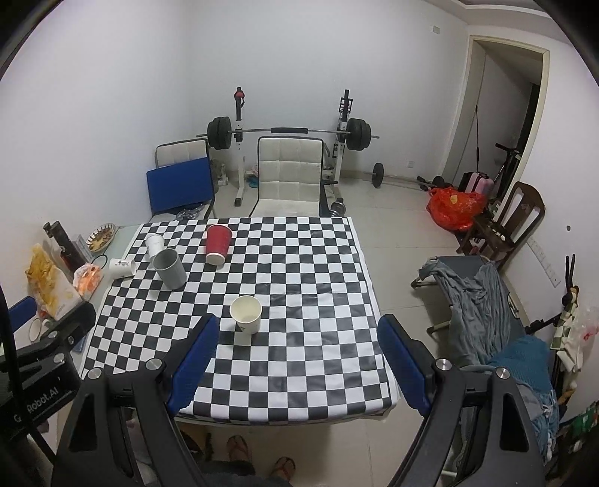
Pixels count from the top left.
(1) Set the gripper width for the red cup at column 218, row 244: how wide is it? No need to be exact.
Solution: 8 centimeters
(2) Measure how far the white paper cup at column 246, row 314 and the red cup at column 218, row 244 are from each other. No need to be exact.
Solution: 27 centimeters
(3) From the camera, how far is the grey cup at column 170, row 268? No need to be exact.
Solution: 61 centimeters
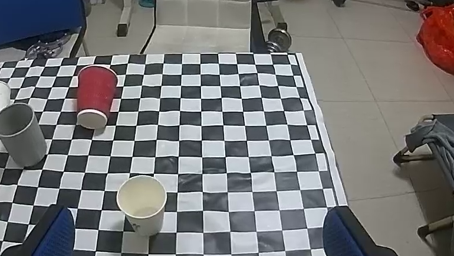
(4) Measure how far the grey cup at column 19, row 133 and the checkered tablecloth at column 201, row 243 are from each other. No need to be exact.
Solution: 39 centimeters
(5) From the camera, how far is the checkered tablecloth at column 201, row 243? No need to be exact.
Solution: 60 centimeters
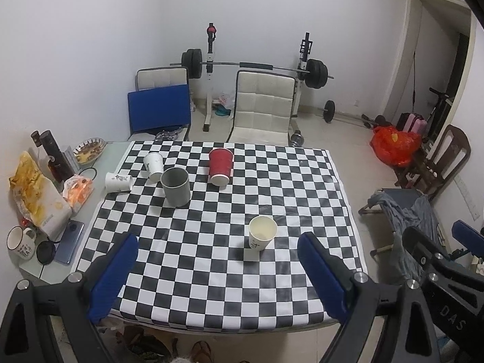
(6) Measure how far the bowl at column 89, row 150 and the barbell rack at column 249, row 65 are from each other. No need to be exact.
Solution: 189 centimeters
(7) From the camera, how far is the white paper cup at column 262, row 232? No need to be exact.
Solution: 55 centimeters
